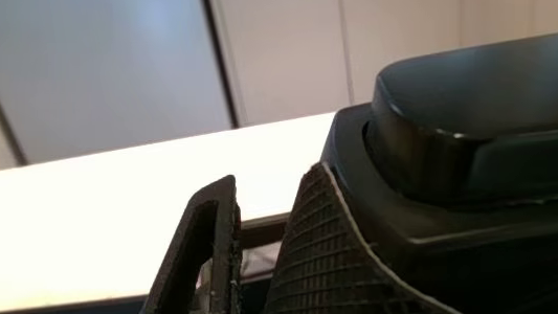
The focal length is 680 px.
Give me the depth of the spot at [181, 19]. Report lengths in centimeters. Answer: Somewhere near 184.1 cm.
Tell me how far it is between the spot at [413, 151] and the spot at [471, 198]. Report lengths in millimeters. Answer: Straight line: 7 mm.
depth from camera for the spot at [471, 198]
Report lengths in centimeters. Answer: About 6.3 cm.
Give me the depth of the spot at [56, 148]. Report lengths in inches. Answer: Estimated at 79.3 in.
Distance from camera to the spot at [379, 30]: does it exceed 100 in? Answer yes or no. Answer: No
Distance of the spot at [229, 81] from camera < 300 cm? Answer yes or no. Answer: Yes
